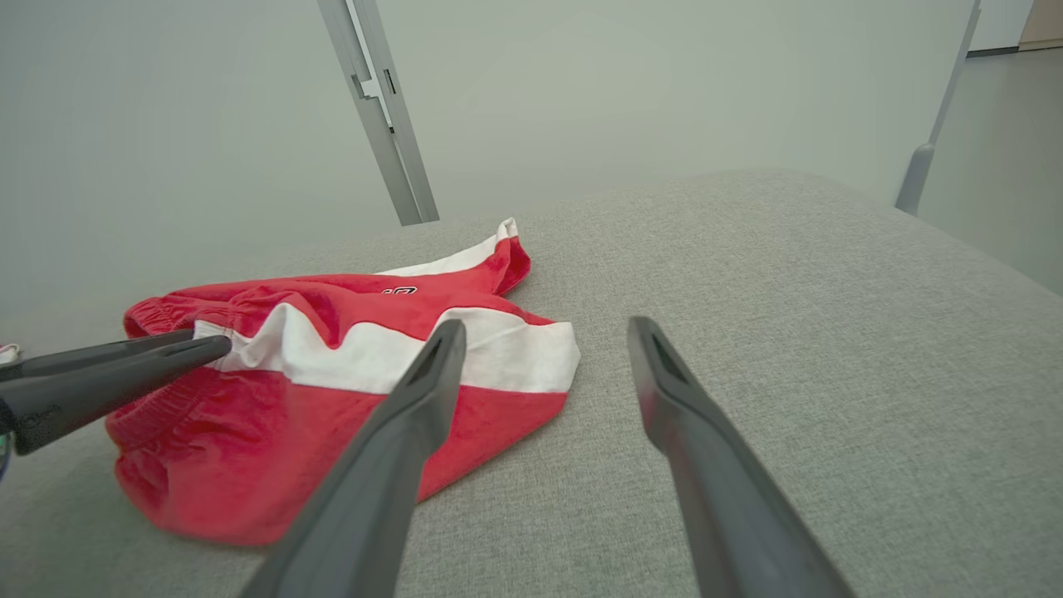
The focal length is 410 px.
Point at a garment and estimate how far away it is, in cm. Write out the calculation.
Pixel: (332, 332)
Endpoints: (113, 440), (576, 341)
Apparent size = sqrt((576 - 113)^2 + (440 - 341)^2) = 473 px
True size: about 24.2 cm
Depth = focal length * true size / apparent size = 410 * 24.2 / 473 = 21.0 cm
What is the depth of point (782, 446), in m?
0.186
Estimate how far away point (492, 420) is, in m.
0.193
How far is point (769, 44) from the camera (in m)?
0.639
